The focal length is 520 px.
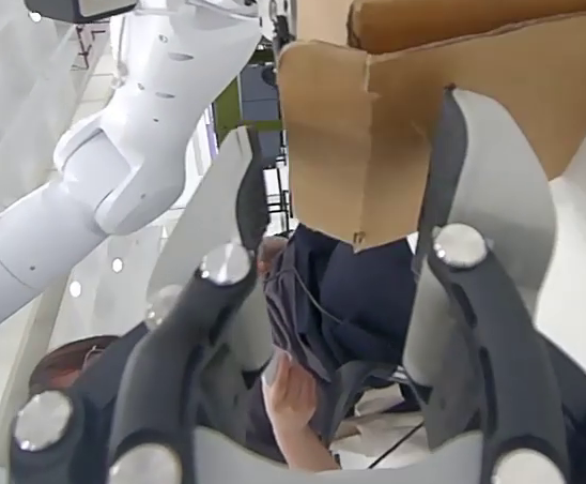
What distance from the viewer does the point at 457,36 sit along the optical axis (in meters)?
0.103

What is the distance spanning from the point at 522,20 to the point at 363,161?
5.1 centimetres

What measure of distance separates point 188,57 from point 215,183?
0.312 m

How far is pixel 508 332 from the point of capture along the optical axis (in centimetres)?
7.2

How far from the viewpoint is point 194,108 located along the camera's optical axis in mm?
450

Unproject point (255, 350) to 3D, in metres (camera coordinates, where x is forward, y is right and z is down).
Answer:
(0.094, -0.007, 0.017)

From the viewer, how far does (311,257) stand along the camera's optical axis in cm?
89.2

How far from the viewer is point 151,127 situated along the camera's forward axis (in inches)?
18.27

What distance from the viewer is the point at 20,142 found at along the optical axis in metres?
5.923

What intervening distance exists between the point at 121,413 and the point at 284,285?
857mm

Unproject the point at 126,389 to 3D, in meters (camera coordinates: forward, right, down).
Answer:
(0.076, -0.022, 0.019)

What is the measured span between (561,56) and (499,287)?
0.067m

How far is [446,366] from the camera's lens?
82mm

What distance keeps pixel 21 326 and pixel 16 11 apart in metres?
3.604

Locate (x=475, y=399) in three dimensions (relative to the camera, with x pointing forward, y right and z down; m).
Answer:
(0.071, 0.024, 0.021)

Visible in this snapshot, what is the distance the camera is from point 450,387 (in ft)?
0.265

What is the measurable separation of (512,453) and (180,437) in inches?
1.54

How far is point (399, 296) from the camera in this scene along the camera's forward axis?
29.03 inches
